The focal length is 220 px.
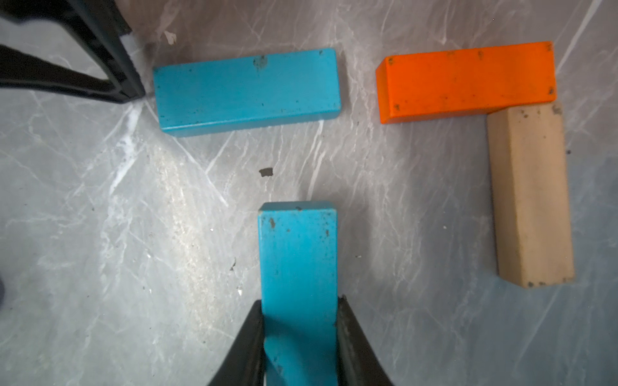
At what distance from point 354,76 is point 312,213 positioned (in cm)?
8.4

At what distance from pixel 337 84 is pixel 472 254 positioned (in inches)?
4.70

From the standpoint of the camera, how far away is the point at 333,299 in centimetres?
8.2

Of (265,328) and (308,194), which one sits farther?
(308,194)

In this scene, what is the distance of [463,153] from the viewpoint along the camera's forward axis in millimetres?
125

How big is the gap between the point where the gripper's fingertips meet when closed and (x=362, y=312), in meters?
0.048

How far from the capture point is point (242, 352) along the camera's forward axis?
0.067 metres

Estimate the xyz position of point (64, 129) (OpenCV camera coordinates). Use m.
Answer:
(-0.128, -0.030, 0.117)

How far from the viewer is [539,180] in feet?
0.367

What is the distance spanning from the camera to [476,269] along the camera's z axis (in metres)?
0.127

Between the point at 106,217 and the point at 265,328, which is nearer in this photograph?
the point at 265,328

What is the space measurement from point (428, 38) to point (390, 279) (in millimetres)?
130

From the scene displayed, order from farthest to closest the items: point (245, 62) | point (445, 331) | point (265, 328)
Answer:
point (445, 331)
point (245, 62)
point (265, 328)

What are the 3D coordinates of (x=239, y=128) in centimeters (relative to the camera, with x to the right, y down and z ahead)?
(-3.4, -3.0, 11.7)

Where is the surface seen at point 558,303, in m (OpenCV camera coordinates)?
(0.153, 0.064, 0.129)

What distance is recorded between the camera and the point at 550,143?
0.367 feet

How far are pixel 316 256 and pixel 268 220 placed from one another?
22 mm

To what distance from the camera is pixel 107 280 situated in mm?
119

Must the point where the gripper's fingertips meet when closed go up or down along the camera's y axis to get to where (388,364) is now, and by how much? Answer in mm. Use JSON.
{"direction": "down", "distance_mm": 45}

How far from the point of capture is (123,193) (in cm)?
11.8

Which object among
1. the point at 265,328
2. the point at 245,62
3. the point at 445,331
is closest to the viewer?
the point at 265,328

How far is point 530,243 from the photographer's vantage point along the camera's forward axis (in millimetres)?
112

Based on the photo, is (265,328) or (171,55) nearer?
(265,328)

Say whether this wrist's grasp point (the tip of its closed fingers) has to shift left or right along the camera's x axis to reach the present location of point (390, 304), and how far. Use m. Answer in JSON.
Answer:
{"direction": "right", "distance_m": 0.050}

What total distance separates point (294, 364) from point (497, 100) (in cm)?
15.0

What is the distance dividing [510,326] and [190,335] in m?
0.186

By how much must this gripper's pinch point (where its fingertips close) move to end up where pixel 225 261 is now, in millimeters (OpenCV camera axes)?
(-43, -13, 26)
